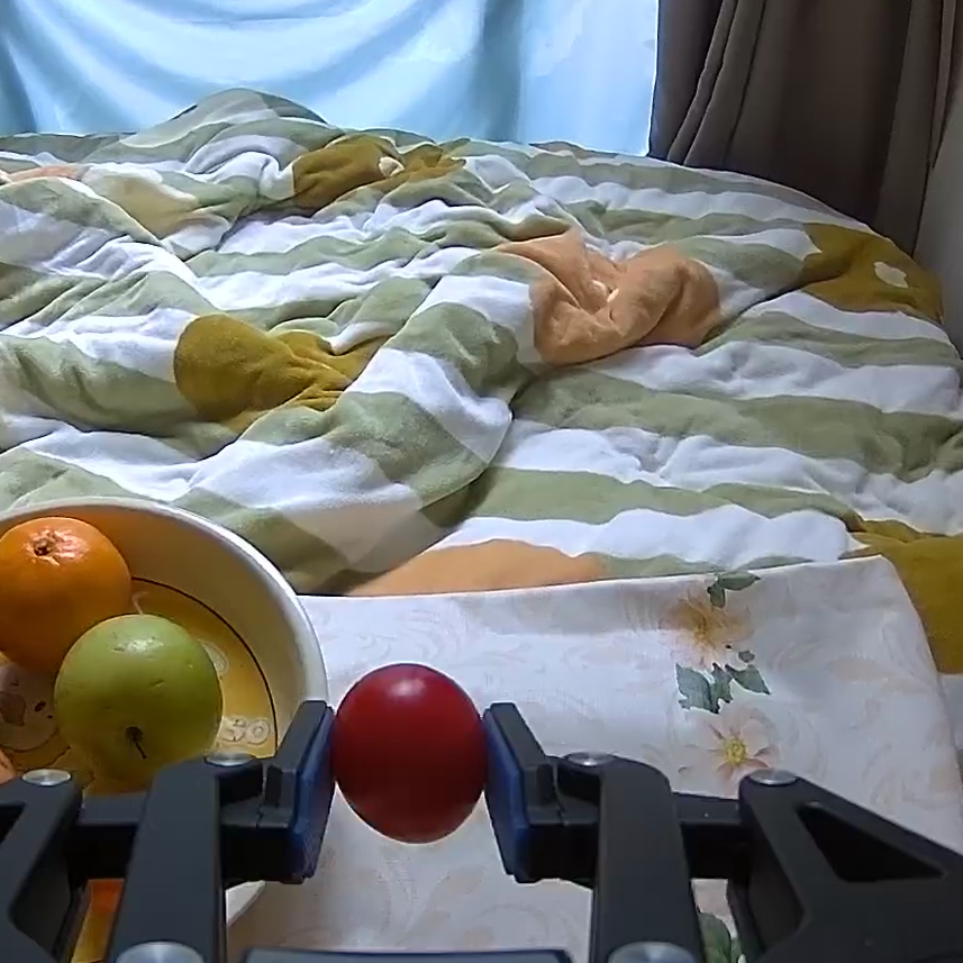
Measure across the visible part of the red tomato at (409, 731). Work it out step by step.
Actual size ≈ 2.9 cm
Edges: (409, 664), (409, 843)
Size in pixels = 843 - 664 = 179 px
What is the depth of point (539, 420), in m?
0.70
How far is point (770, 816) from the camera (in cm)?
8.0
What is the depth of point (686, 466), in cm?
64.9
